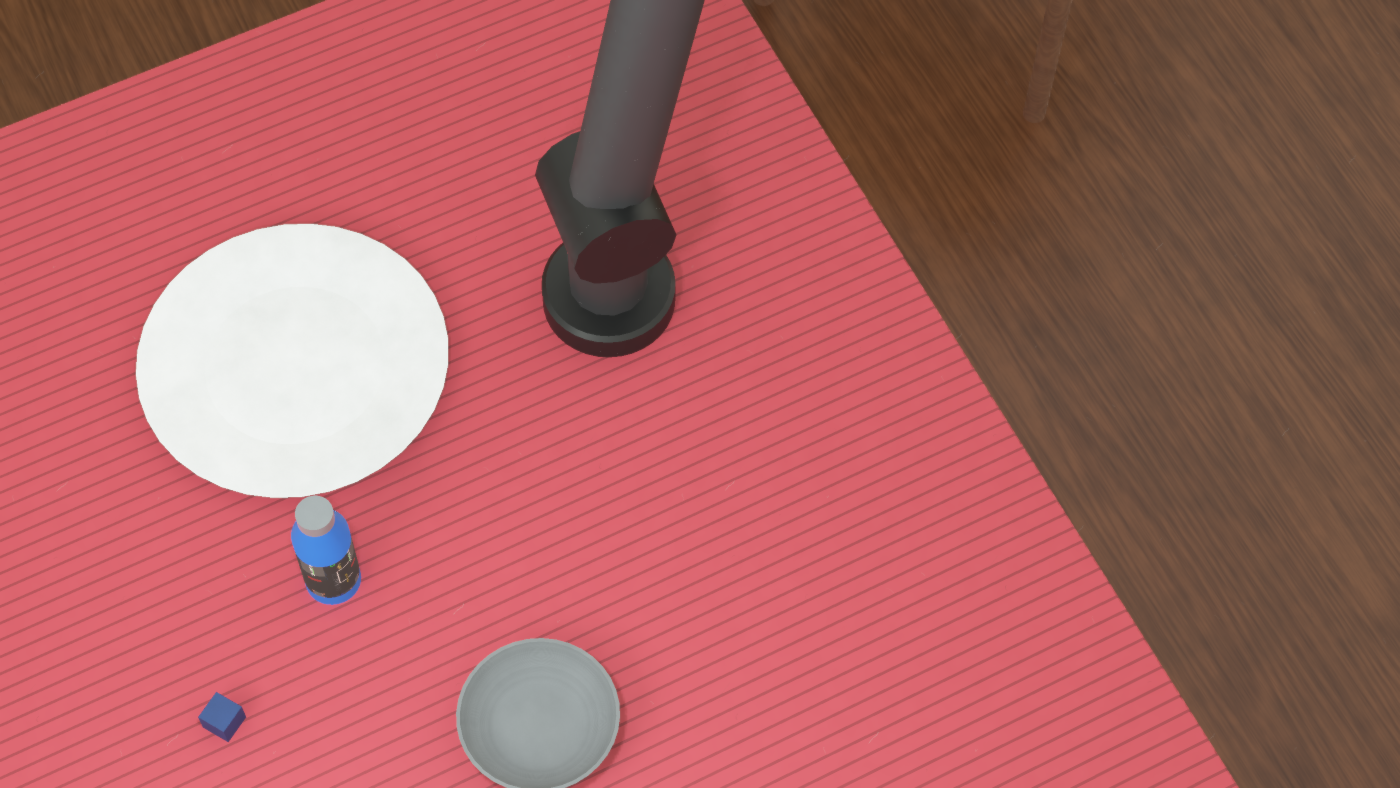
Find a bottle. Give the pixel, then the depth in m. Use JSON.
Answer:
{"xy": [325, 551], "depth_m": 2.026}

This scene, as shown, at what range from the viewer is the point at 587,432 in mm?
2189

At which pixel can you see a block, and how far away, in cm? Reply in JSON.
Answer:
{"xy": [222, 717], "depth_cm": 203.9}

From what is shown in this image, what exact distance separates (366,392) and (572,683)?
12.82 inches

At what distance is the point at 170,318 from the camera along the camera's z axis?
7.282ft

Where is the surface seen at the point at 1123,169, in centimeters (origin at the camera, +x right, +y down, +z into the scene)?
(52.4, -27.8, 314.8)

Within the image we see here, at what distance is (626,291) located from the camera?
217.4cm

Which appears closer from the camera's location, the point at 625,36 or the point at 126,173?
the point at 625,36

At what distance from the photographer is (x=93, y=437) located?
7.155ft

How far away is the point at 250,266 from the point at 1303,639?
4.258ft

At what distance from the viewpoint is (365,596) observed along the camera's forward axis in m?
2.12

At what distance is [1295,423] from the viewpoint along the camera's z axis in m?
2.99

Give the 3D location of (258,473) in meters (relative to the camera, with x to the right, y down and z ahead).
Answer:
(-0.373, 0.067, 2.152)

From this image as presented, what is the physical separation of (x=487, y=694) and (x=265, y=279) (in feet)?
1.45

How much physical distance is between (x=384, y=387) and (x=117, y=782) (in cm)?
40.5

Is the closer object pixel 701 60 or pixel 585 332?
pixel 585 332

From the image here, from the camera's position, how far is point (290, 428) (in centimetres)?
218.3

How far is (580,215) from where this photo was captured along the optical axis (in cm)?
206.1

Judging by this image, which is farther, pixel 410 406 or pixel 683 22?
pixel 410 406
